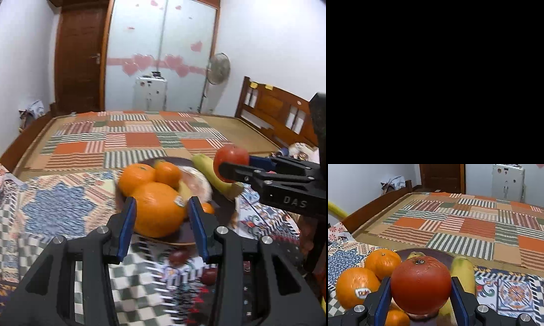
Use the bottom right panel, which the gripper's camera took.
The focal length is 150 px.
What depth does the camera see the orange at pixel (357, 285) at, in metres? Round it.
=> Around 0.16m.
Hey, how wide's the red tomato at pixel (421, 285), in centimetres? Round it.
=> Around 4cm.
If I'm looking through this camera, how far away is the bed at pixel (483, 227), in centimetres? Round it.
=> Around 73cm.
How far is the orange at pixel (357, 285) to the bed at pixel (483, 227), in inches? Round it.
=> Around 28in.
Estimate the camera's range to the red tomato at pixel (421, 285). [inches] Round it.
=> Around 4in.
